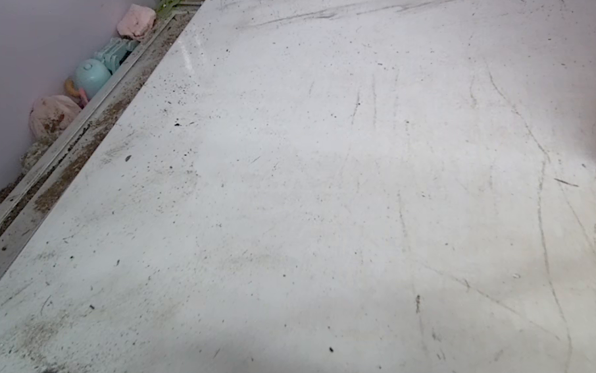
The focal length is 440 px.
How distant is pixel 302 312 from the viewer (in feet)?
0.646

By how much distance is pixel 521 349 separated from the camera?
0.587ft

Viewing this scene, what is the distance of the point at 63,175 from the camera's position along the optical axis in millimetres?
290

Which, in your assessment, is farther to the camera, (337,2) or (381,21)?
(337,2)

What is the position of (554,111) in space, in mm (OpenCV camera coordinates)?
(146, -41, 257)

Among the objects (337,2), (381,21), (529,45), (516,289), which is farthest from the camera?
(337,2)

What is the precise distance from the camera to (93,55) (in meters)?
0.393

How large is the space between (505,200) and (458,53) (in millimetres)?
121

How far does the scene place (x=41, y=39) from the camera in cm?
33.8

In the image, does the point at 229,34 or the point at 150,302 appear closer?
the point at 150,302

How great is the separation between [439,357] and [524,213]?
0.265 feet

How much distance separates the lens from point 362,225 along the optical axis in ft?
0.728

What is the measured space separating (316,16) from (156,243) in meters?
0.218

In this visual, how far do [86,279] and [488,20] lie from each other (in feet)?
1.005

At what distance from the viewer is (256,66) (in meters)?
0.319

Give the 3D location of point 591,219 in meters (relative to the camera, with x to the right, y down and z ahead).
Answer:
(0.133, 0.013, 0.211)

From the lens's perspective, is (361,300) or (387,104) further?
(387,104)

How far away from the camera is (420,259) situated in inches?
8.15

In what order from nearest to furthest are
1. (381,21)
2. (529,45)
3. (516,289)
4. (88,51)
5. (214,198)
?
(516,289) < (214,198) < (529,45) < (381,21) < (88,51)

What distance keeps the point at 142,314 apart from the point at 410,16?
0.273 m

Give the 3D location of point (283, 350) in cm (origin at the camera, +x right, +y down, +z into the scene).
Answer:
(-0.7, 6.2, 18.8)

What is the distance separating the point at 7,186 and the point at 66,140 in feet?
0.191

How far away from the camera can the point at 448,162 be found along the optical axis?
0.241 metres
